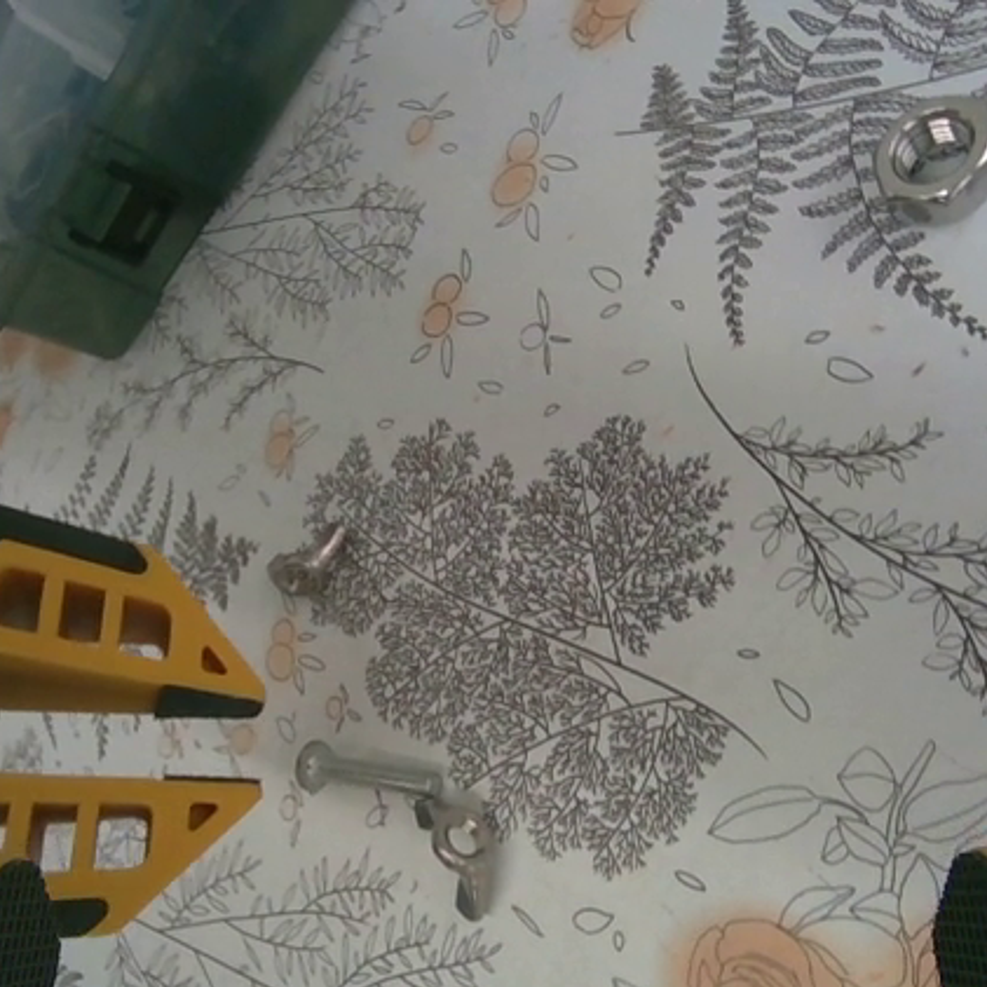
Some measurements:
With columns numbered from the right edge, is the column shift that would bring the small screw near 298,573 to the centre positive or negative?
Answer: negative
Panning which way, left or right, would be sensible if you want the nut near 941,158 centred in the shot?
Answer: right
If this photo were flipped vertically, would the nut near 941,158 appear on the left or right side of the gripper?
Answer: right
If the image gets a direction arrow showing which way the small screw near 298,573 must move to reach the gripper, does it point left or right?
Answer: right
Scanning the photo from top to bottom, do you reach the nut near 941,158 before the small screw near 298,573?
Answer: yes
